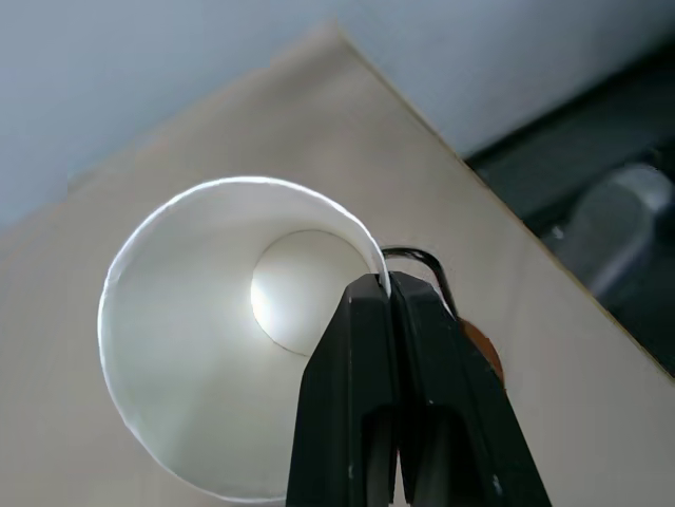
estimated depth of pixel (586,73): 917mm
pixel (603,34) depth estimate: 863mm
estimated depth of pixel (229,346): 141mm
